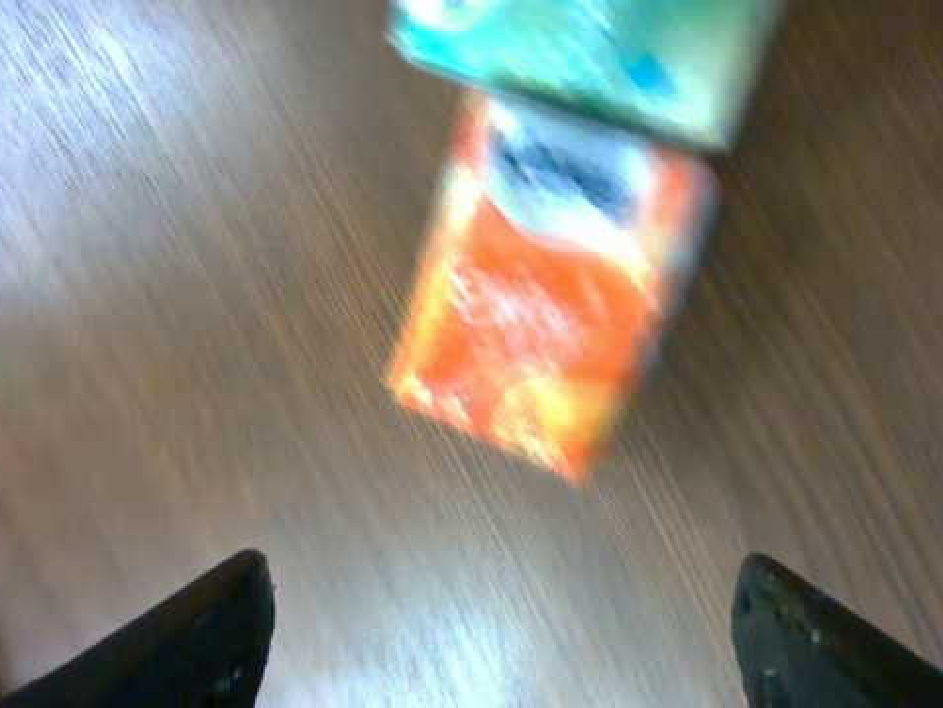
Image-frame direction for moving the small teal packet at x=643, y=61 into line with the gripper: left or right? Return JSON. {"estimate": "left"}
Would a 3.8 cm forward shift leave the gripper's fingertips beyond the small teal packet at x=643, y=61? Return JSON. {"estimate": false}
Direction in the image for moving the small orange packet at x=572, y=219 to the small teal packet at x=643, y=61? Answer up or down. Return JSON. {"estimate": "up"}
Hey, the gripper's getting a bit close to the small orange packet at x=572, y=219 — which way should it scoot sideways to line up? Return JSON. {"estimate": "right"}
